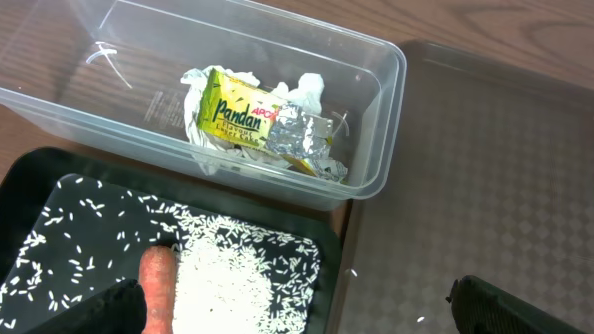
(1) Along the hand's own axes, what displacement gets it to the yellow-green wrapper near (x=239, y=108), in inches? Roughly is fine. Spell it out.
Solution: Left by two inches / up by zero inches / forward by eight inches
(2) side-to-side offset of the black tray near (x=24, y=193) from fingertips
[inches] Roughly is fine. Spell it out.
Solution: Left by nine inches
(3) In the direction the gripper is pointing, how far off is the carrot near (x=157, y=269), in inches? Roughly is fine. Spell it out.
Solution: Five inches
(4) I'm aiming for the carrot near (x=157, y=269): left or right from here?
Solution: Left
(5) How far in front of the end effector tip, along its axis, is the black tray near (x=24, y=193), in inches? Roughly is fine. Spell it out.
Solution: Six inches
